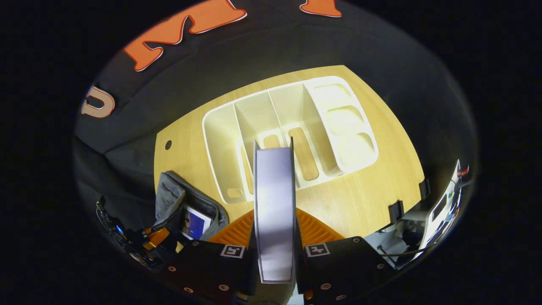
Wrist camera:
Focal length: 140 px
The depth at the spot at pixel (173, 90) is 34.5 cm.
In the real scene, the bookshelf near (288, 123) and the white-edged book near (274, 190) are separated by 31.8 cm, point to point.
A straight line from the spot at pixel (251, 249) to the spot at pixel (199, 145) would be 50.8 cm long.
The actual distance between the spot at pixel (343, 157) and the spot at pixel (258, 93) is close to 21.8 cm.
Between the white-edged book near (274, 190) and the bookshelf near (288, 123), the object deeper in the scene is the bookshelf.
The spot at pixel (218, 82) and the spot at pixel (258, 172) differ in depth, and the closer of them is the spot at pixel (258, 172).
The camera is separated from the spot at pixel (258, 93) by 25.0 cm.
